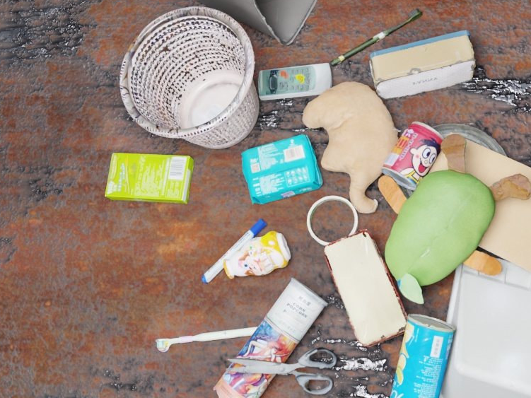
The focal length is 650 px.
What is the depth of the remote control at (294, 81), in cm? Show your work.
Edge pixels: (258, 86), (332, 77)
True size parallel to the image plane ≈ 13.6 cm
Apparent size = sqrt((332 - 258)^2 + (86 - 77)^2) = 75 px
Distance from the camera = focal length * true size / apparent size = 650 * 13.6 / 75 = 117.9 cm
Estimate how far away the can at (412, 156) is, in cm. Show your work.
Edge pixels: (432, 127), (397, 184)
True size parallel to the image plane ≈ 10.7 cm
Apparent size = sqrt((432 - 397)^2 + (184 - 127)^2) = 67 px
Distance from the camera = focal length * true size / apparent size = 650 * 10.7 / 67 = 103.8 cm
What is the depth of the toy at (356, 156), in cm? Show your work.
Edge pixels: (323, 92), (376, 210)
True size parallel to the image plane ≈ 21.6 cm
Apparent size = sqrt((376 - 323)^2 + (210 - 92)^2) = 129 px
Distance from the camera = focal length * true size / apparent size = 650 * 21.6 / 129 = 108.8 cm
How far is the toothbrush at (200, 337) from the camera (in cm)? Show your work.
Edge pixels: (156, 345), (254, 333)
True size parallel to the image plane ≈ 16.4 cm
Apparent size = sqrt((254 - 156)^2 + (345 - 333)^2) = 99 px
Distance from the camera = focal length * true size / apparent size = 650 * 16.4 / 99 = 107.7 cm
